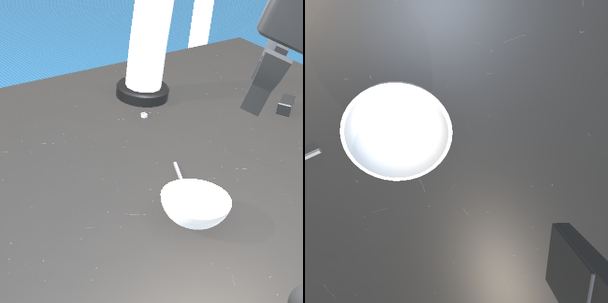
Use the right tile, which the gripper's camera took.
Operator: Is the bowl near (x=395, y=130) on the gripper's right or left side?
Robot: Left, I think.
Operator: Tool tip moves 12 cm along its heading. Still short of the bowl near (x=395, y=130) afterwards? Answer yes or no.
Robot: Yes
